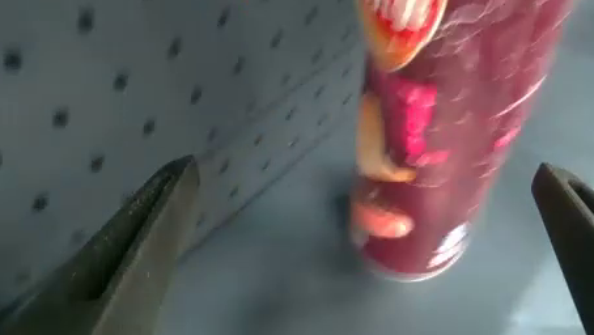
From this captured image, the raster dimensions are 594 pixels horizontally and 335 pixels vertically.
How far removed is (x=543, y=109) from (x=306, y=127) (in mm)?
199

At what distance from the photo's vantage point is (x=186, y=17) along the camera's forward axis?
0.554 feet

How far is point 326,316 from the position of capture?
211mm

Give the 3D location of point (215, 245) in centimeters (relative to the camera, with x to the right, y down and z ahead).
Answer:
(-4.5, 4.4, 24.2)

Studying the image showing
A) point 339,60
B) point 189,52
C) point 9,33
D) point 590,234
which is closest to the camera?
point 590,234

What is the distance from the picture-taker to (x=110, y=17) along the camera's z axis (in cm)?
14.8

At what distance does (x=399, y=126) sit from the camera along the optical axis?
153mm

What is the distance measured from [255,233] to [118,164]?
9.1 cm

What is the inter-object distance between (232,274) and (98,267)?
0.148m

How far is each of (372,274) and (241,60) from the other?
126 millimetres

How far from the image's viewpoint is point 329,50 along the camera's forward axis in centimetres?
24.3

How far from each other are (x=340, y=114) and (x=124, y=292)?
221mm

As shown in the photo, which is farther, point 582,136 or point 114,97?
point 582,136

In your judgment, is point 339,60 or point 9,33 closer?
point 9,33

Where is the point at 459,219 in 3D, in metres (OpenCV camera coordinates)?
(0.074, 0.023, 0.188)

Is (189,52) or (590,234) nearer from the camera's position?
(590,234)

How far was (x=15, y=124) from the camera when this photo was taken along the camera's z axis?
0.143 metres

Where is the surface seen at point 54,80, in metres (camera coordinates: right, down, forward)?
(-0.077, -0.027, 0.145)

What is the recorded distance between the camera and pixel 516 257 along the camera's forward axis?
228 millimetres

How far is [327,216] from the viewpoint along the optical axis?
250 millimetres

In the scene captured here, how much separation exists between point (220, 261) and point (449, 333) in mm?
126

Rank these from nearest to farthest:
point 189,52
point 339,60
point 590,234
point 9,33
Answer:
point 590,234 < point 9,33 < point 189,52 < point 339,60

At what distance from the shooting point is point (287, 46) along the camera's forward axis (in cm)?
21.8
